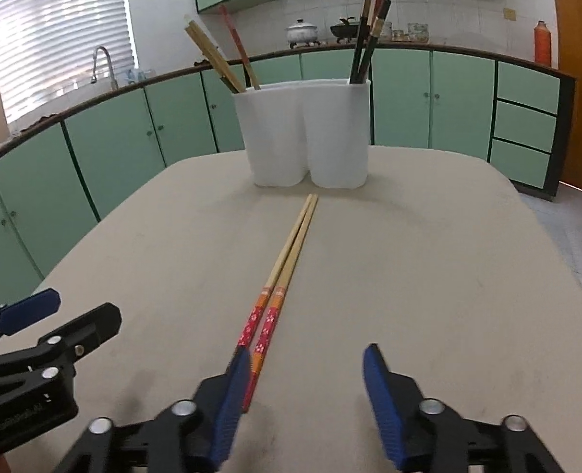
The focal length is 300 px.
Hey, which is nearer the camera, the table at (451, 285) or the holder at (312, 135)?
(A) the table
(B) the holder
A
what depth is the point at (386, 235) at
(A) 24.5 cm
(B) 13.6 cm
A
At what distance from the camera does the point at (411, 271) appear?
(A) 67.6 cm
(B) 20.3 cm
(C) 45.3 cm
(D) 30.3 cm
B
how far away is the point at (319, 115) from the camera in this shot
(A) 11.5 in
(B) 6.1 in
A
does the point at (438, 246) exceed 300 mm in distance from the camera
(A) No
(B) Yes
A
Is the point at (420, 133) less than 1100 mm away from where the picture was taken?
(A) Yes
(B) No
B
